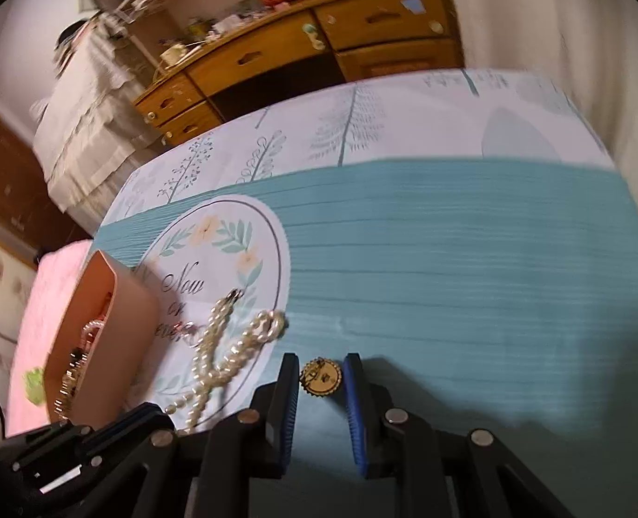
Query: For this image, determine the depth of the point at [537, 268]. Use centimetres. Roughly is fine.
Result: Close to 11 cm.
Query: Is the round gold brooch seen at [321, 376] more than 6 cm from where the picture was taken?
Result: Yes
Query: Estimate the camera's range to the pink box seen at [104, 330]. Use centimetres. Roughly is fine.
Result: 16 cm from the camera.
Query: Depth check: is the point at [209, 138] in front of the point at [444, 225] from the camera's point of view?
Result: No
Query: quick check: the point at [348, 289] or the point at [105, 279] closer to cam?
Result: the point at [348, 289]
